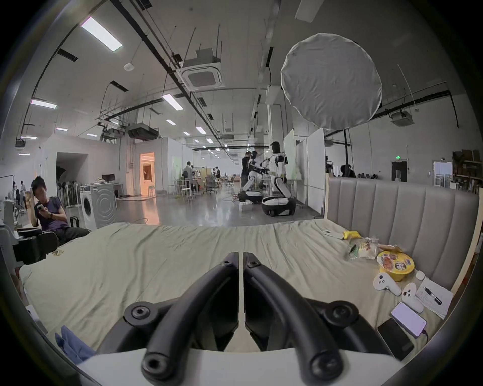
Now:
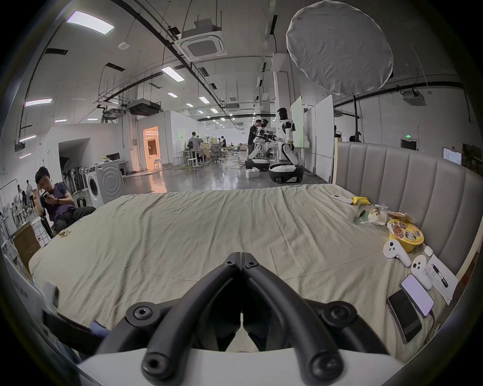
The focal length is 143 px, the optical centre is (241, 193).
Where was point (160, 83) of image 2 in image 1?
[159, 109]
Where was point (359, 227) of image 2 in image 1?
[350, 263]
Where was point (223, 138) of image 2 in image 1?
[217, 168]
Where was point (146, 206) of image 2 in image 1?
[141, 238]
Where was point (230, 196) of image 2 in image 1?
[223, 234]
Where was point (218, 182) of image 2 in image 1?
[211, 214]
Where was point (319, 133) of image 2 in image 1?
[311, 165]
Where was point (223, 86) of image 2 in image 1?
[219, 117]
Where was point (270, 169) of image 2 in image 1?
[263, 202]
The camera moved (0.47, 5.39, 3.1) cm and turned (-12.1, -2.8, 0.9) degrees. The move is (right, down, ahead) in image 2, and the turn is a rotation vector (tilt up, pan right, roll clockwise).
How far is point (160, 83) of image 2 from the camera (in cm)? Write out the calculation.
In image 1: (159, 109)
Lens distortion: too large to triangulate
Depth by eye ≈ 460.0 cm
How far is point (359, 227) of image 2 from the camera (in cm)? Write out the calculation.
In image 1: (350, 263)
Lens distortion: too large to triangulate
Depth by eye ≈ 45.2 cm
